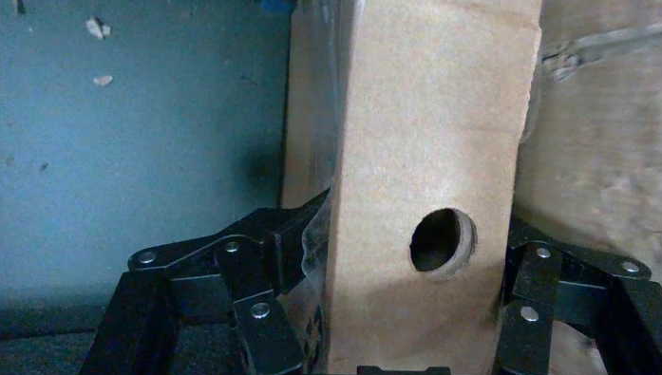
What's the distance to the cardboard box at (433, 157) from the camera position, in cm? 10.2 cm.
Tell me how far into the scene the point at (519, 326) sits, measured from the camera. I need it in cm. 8.4 cm.
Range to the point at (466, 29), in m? 0.097 m.
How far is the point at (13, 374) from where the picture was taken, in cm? 20.1 cm.
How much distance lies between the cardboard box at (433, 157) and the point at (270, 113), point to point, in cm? 14.6 cm.
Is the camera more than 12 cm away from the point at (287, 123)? Yep.
